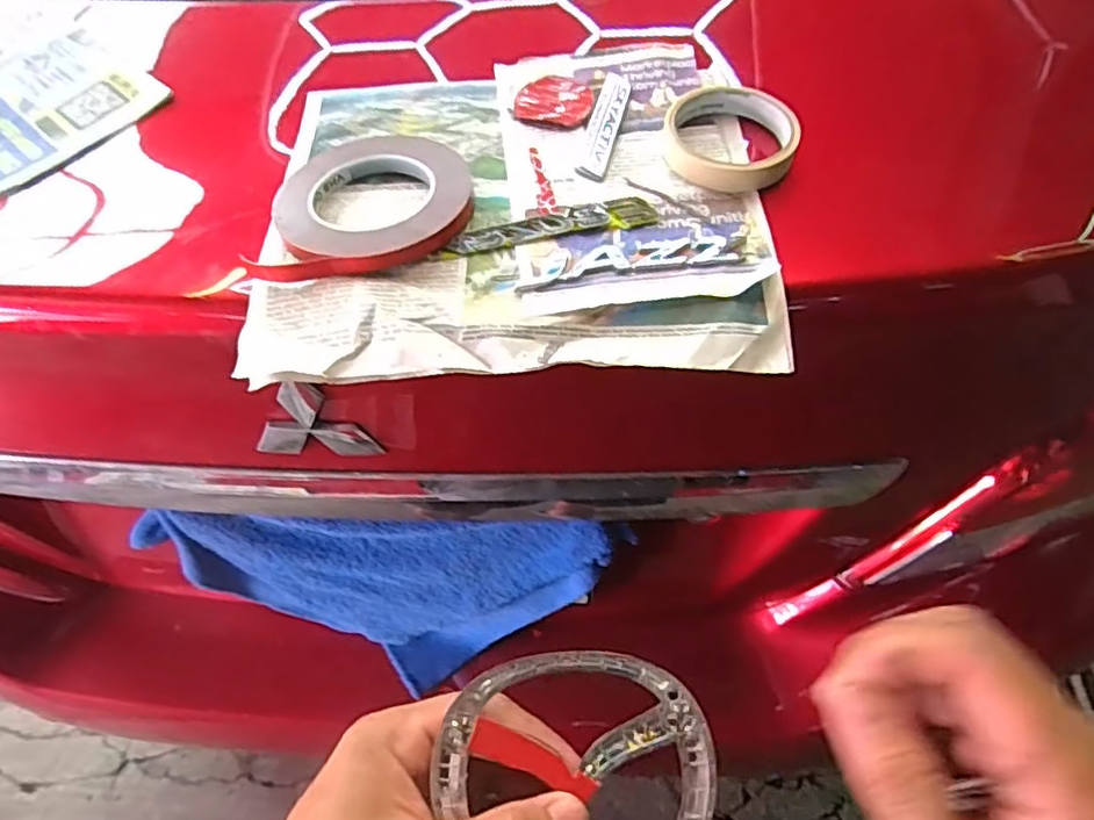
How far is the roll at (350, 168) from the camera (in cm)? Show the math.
Endpoints: (272, 215), (473, 195)
Actual span ≈ 13.1 cm
Span in pixels = √((473 - 272)² + (215 - 195)²) = 202 px
Focal length ≈ 700 px
Distance from the camera = focal length × actual span / span in pixels = 700 × 13.1 / 202 = 45.4 cm
